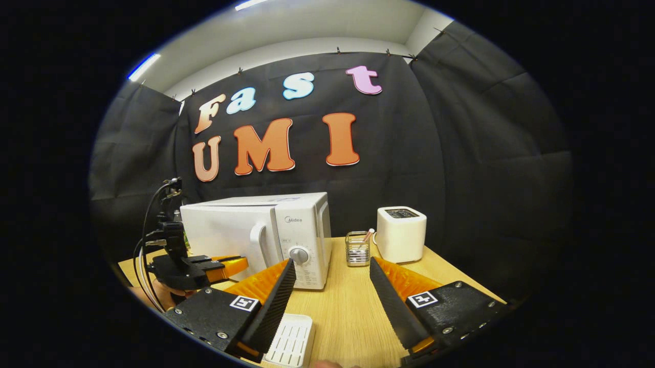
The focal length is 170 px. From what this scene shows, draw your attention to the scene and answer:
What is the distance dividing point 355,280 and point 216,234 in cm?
36.5

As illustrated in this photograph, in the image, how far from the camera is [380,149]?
0.708 m

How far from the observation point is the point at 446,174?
642 millimetres

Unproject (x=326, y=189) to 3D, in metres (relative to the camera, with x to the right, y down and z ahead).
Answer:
(-0.010, 0.005, 0.735)

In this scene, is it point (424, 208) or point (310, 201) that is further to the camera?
point (424, 208)

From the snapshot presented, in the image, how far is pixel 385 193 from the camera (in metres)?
0.718

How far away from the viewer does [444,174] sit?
66.3 centimetres

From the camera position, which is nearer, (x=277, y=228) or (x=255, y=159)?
(x=277, y=228)

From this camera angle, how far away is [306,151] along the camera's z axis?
72.8cm

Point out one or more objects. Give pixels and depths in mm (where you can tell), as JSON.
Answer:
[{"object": "wooden table", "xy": [353, 312]}, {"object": "microwave", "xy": [256, 232], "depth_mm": 272}, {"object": "white tray", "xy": [291, 344]}]

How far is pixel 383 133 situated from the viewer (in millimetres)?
702

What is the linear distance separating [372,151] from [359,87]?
414 mm

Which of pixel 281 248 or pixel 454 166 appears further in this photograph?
pixel 454 166

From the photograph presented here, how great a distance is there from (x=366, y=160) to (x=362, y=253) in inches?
18.29

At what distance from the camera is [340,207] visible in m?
0.735

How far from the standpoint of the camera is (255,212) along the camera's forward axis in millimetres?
293

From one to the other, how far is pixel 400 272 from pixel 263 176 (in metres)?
0.756

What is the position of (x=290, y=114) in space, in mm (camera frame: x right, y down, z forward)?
(-190, -420, 720)
